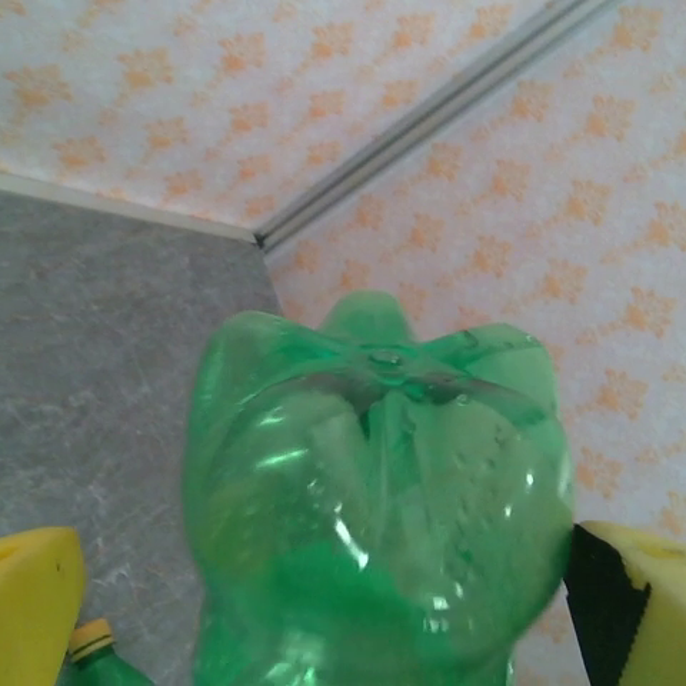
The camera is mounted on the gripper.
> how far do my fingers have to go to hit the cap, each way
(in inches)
left 6.3 in, down 11.4 in and forward 7.7 in
